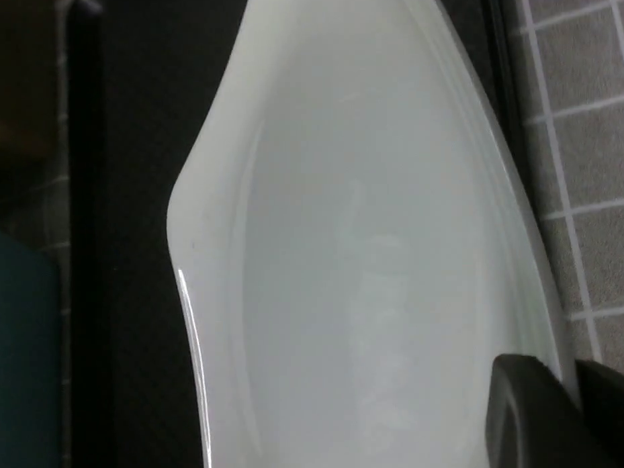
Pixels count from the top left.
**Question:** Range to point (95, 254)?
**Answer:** I'd estimate 42.5 cm.

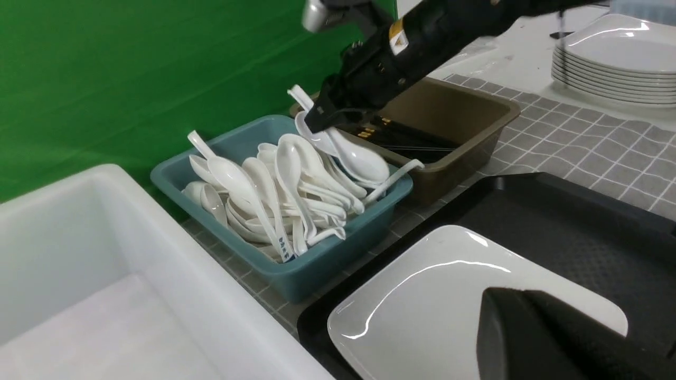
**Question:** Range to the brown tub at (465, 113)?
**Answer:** I'd estimate 77.1 cm.

